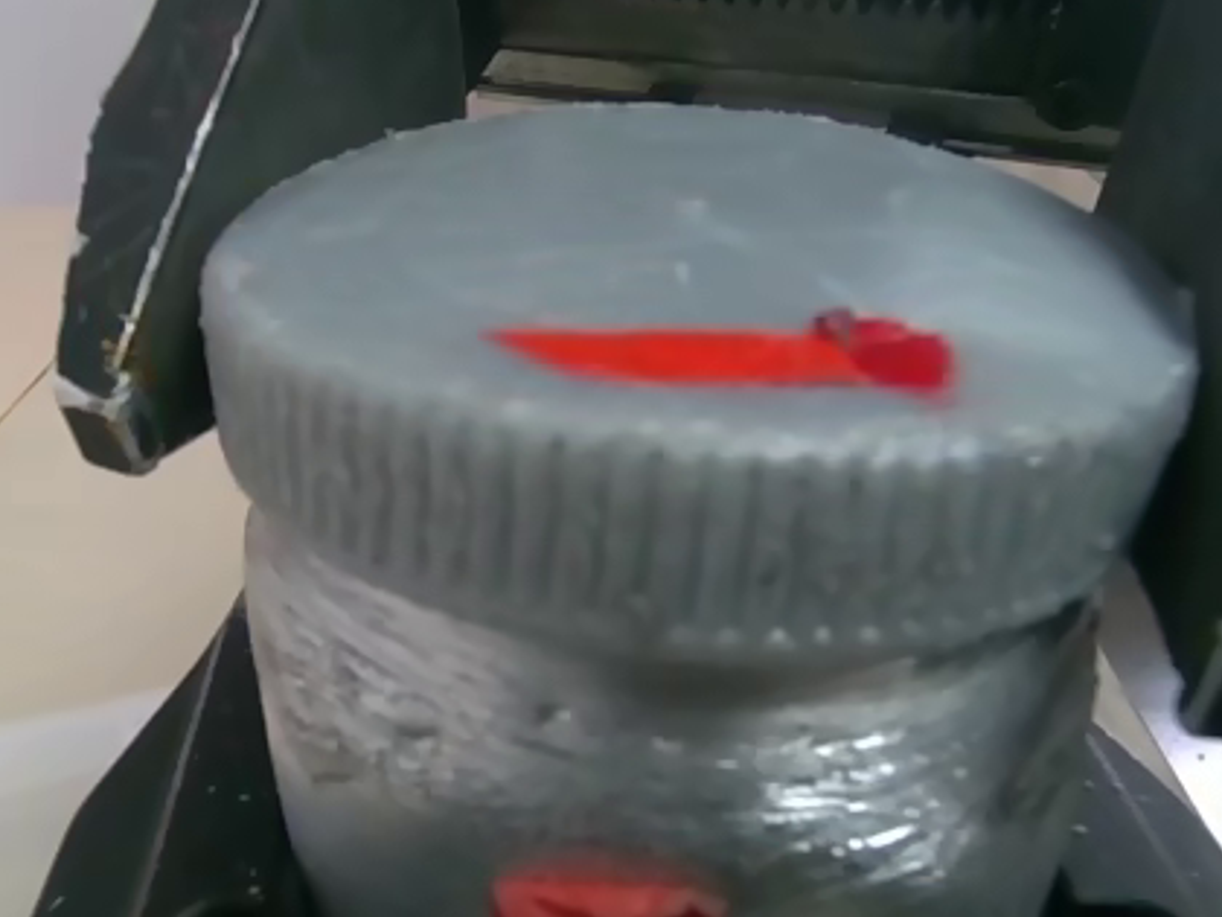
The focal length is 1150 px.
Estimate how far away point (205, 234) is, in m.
0.06
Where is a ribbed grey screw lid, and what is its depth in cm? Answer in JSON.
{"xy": [525, 496], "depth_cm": 4.9}
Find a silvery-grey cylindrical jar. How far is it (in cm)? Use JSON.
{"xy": [545, 676], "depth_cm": 5.3}
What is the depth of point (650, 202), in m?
0.06
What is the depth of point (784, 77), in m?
0.10
